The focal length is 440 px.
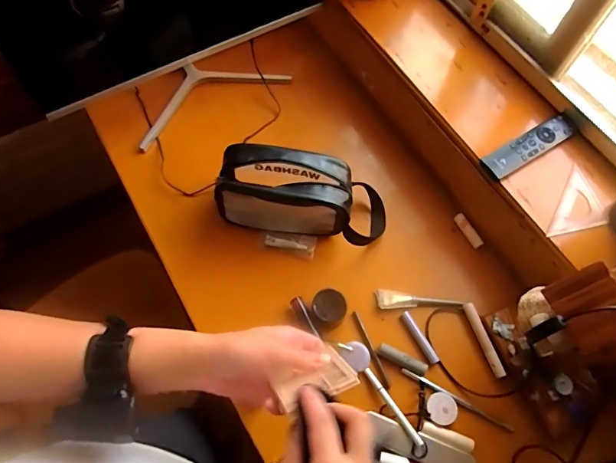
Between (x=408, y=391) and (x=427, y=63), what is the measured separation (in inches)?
21.03

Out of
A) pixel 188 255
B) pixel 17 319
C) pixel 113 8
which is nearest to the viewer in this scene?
pixel 17 319

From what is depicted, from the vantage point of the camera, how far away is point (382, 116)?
85.9 cm

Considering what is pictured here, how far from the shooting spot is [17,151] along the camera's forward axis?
1140mm

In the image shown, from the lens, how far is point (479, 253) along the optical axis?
728 millimetres

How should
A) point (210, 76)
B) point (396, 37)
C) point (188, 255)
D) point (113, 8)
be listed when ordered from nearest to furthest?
point (113, 8)
point (188, 255)
point (396, 37)
point (210, 76)

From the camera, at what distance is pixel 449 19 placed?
80.2 cm

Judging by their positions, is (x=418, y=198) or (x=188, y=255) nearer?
(x=188, y=255)

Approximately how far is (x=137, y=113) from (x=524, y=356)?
2.584ft

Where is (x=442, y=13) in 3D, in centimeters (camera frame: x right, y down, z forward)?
(25.1, -40.6, 81.1)

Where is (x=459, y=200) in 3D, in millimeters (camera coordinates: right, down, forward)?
(261, -53, 749)

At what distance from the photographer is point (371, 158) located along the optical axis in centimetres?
86.8

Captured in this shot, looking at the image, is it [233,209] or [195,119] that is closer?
[233,209]

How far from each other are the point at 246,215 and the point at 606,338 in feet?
1.66

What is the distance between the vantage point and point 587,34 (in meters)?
0.62

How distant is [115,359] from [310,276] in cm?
36.8

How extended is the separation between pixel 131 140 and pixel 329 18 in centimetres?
43.2

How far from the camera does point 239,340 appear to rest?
40.6 centimetres

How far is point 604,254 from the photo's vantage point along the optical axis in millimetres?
633

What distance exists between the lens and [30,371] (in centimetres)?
38.8

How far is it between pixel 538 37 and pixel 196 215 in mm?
626

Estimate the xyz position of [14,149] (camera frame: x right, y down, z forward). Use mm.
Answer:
(-755, -212, 1132)

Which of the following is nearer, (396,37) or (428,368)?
(428,368)
